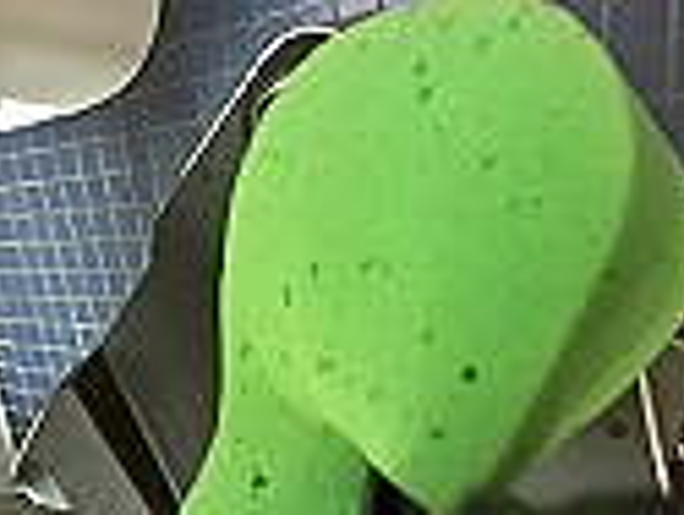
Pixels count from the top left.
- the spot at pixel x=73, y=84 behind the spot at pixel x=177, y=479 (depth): 0.204 m
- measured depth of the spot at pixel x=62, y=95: 0.651 m
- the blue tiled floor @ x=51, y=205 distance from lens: 0.807 m
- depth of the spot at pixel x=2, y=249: 0.897 m
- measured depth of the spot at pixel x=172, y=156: 0.675 m
